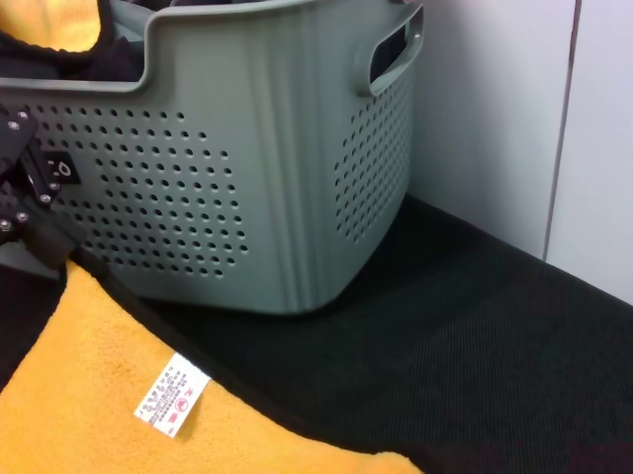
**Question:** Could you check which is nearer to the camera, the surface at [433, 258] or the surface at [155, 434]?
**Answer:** The surface at [155, 434]

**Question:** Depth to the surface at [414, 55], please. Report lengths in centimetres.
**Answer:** 41.5 centimeters

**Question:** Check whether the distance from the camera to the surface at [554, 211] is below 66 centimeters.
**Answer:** Yep

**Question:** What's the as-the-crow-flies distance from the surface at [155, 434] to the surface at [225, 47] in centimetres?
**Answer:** 18.5 centimeters

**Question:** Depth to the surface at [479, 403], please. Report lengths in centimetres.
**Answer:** 31.6 centimeters

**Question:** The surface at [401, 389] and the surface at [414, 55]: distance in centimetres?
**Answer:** 22.7 centimeters

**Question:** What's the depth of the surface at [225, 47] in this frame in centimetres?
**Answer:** 28.8 centimeters

